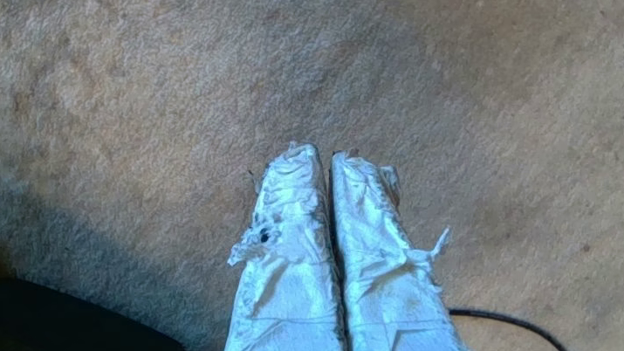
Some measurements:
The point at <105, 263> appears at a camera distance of 489 millimetres.
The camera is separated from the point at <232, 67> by 431 millimetres.
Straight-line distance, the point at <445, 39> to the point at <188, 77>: 197 millimetres.
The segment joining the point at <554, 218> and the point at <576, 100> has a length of 105 millimetres.
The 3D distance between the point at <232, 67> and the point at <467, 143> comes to 199 millimetres.
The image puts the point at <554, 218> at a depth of 501 millimetres.
